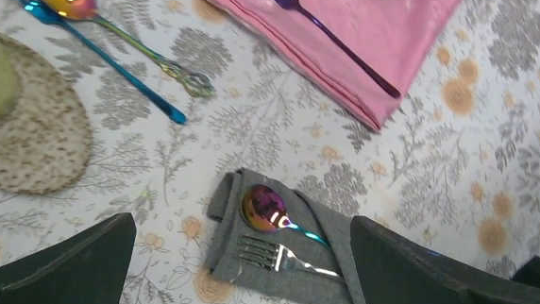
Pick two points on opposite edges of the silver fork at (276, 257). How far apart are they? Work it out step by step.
True span ≈ 10.2 cm
Opposite edges: (237, 247), (339, 274)
Span in pixels = √((339 - 237)² + (274 - 247)²) = 106 px
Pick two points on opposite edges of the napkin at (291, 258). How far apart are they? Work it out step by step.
True span ≈ 9.5 cm
Opposite edges: (279, 297), (311, 200)
Span in pixels = √((311 - 279)² + (297 - 200)²) = 102 px
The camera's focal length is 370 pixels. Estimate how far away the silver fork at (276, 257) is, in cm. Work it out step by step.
Distance = focal length · true span / span in pixels = 370 · 10.2 / 106 = 35.6 cm
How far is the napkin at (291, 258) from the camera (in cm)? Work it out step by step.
Distance = focal length · true span / span in pixels = 370 · 9.5 / 102 = 34.5 cm
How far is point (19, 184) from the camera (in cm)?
31.6
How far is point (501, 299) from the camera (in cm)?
6.6
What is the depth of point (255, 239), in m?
0.338
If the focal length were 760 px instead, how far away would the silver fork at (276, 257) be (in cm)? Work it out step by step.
Distance = focal length · true span / span in pixels = 760 · 10.2 / 106 = 73.1 cm
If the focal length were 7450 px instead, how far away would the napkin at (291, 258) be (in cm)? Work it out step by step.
Distance = focal length · true span / span in pixels = 7450 · 9.5 / 102 = 693.9 cm
